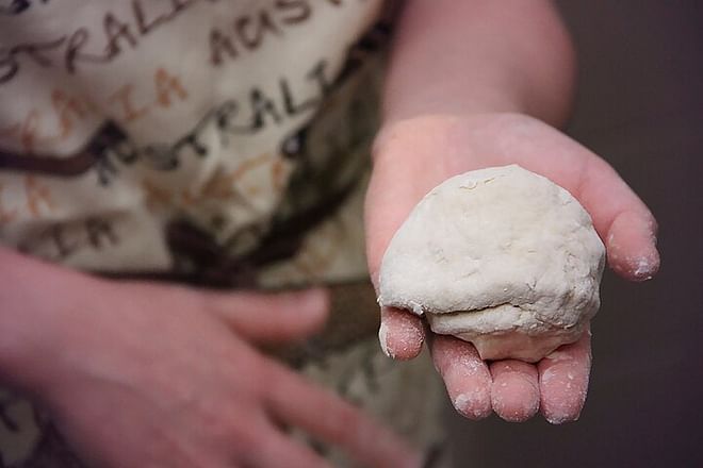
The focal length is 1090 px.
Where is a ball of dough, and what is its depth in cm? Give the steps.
Pixel: (497, 263)
Opposite edges: (389, 248), (600, 278)
Span in pixels = √((600 − 389)² + (278 − 248)²) = 213 px
Actual span ≈ 9.3 cm
Depth = focal length × actual span ÷ span in pixels = 1090 × 9.3 ÷ 213 = 47.6 cm
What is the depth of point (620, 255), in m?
0.466
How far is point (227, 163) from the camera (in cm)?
65.6
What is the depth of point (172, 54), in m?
0.616
